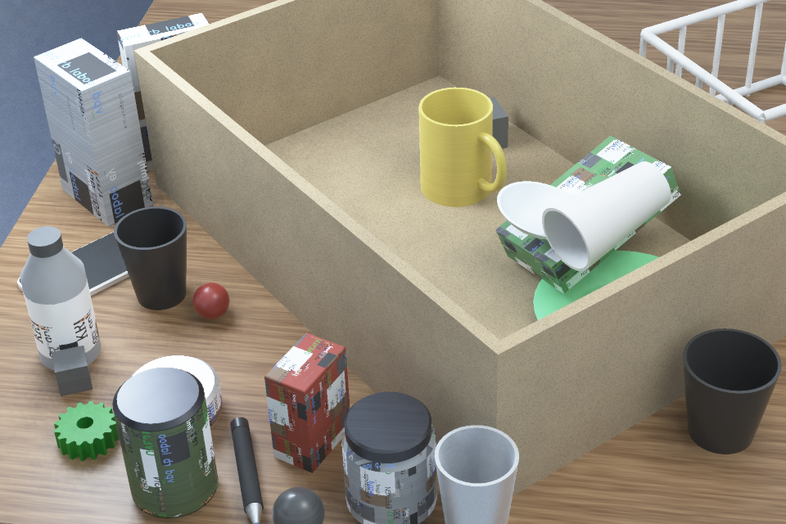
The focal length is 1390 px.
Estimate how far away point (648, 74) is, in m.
1.389
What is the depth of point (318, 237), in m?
1.245
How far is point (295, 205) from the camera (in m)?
1.260
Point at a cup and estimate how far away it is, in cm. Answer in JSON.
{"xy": [155, 264], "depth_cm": 133.3}
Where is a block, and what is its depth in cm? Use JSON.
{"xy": [72, 370], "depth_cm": 126.9}
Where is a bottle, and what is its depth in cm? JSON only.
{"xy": [58, 297], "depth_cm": 125.7}
